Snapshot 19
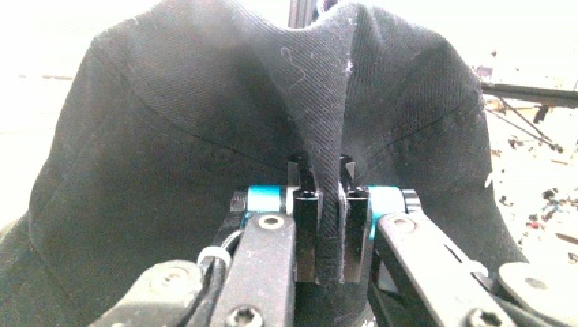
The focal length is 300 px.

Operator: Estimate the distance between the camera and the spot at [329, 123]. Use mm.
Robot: 87 millimetres
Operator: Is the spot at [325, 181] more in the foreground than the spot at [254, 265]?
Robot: Nope
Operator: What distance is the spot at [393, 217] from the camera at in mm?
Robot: 76 millimetres
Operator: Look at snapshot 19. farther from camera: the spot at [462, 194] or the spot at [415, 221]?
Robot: The spot at [462, 194]
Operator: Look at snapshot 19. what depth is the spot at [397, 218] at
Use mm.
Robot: 76 millimetres
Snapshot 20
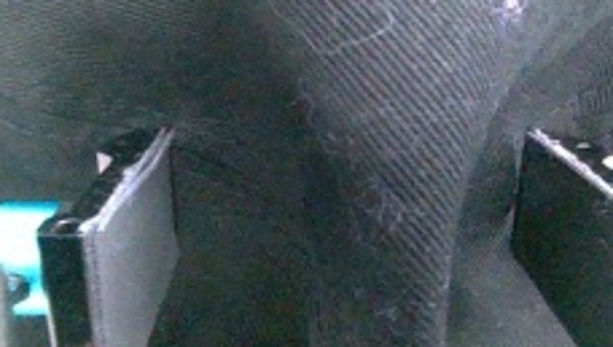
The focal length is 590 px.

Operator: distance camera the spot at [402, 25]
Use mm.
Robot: 69 millimetres
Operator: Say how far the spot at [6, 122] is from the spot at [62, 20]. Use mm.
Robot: 20 millimetres
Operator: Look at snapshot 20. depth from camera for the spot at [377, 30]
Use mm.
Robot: 69 millimetres
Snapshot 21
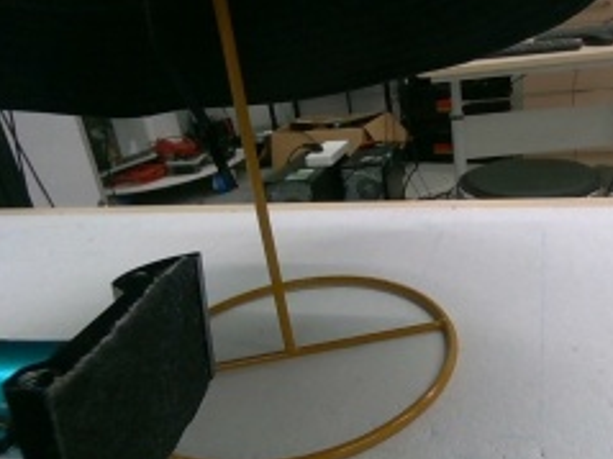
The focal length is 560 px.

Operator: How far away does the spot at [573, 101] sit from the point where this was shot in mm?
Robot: 2328 millimetres
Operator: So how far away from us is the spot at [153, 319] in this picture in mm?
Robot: 78 millimetres
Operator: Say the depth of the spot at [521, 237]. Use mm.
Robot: 368 millimetres
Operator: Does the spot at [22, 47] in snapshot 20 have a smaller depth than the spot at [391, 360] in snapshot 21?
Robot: Yep
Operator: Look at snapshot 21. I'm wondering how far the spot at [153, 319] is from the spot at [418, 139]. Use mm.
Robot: 2970 millimetres
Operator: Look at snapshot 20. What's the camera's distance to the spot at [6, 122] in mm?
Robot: 90 millimetres
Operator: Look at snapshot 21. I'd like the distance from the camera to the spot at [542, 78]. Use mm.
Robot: 2360 millimetres
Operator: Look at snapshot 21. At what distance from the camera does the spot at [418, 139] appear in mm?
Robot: 2939 millimetres
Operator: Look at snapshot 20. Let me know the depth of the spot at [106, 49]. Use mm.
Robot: 86 millimetres
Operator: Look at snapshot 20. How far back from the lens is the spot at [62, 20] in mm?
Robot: 84 millimetres
